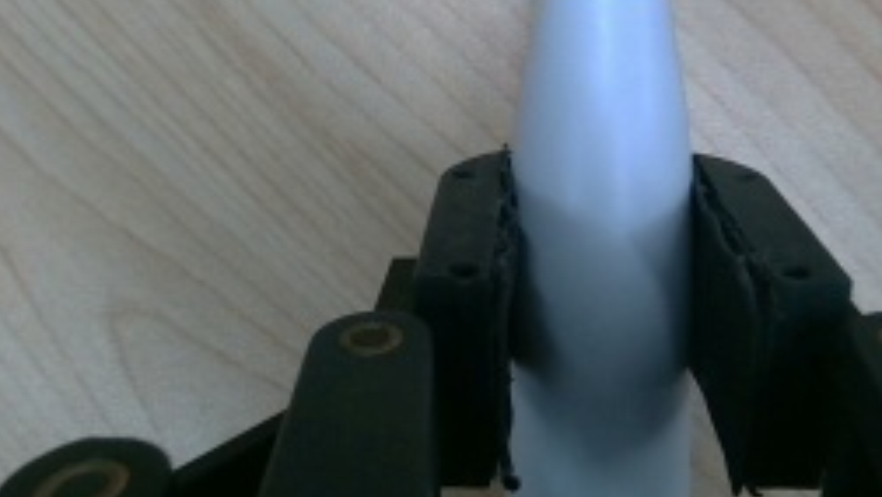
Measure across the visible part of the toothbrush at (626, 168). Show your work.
Real span ≈ 2.1 cm
Edge pixels: (516, 167), (691, 169)
Span in pixels = √((691 - 516)² + (169 - 167)²) = 175 px
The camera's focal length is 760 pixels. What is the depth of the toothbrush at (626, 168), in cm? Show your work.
Distance from the camera = focal length · real span / span in pixels = 760 · 2.1 / 175 = 9.1 cm
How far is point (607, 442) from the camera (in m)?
0.09
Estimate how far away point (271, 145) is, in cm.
11.8
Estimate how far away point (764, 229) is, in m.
0.08
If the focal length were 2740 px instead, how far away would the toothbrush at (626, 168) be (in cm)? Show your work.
Distance from the camera = focal length · real span / span in pixels = 2740 · 2.1 / 175 = 32.9 cm
